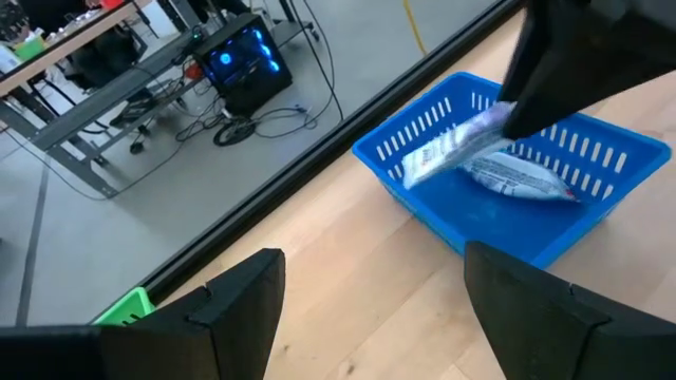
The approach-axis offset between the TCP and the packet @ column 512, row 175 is 0.129 m.
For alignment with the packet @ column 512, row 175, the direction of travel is right.
